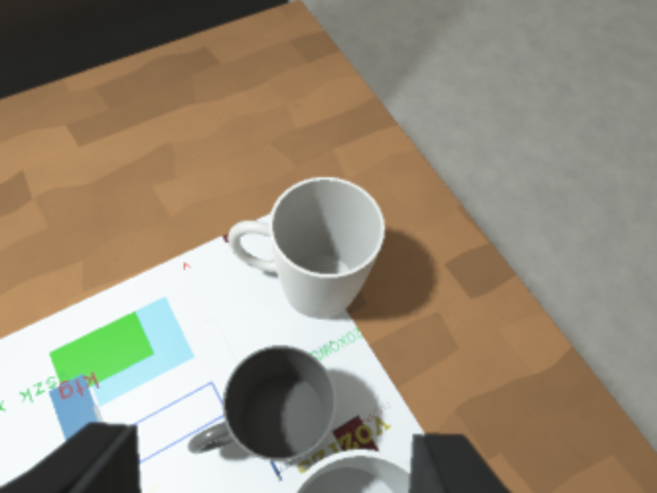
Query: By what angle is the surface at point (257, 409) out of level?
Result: 1 degree.
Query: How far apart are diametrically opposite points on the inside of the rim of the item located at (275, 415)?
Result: 74 millimetres.
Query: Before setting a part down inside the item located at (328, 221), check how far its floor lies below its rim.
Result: 109 millimetres.
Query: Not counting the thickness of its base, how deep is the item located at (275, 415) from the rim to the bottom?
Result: 79 millimetres.
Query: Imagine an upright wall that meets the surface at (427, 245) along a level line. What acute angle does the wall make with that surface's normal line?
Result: 0 degrees.
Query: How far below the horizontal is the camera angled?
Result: 62 degrees.
